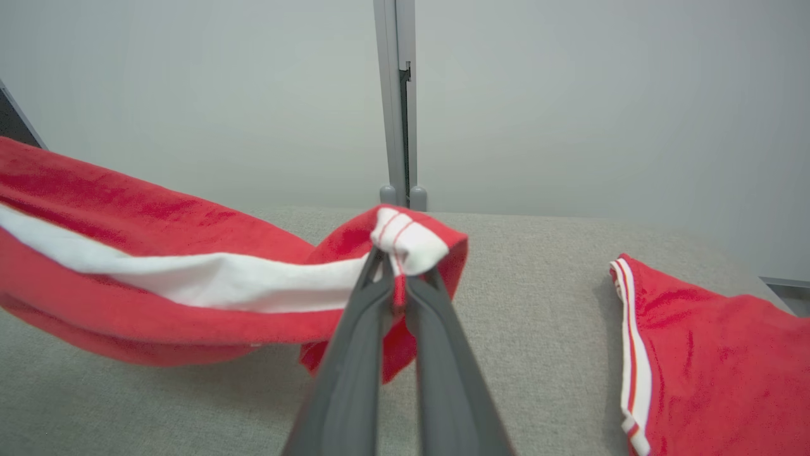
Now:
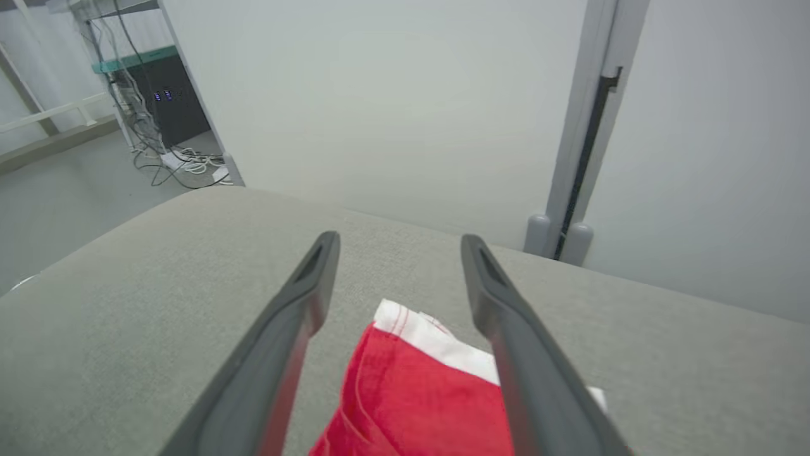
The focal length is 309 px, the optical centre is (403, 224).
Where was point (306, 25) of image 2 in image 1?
[137, 37]
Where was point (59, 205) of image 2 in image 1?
out of view
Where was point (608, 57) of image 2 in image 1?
[399, 54]
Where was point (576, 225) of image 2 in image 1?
[413, 189]
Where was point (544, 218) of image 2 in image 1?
[390, 187]
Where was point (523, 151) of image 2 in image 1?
[359, 134]
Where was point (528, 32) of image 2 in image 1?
[338, 38]
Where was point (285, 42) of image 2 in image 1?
[116, 55]
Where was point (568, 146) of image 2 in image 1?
[391, 126]
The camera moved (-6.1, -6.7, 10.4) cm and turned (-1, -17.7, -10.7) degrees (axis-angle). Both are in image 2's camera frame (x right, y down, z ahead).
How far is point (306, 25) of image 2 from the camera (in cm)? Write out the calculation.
Match in image 1: (137, 37)
Lens distortion: too large to triangulate
Depth by eye: about 59.4 cm
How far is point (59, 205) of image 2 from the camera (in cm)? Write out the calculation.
Match in image 1: out of view, so can't triangulate
Depth by eye: about 150.9 cm
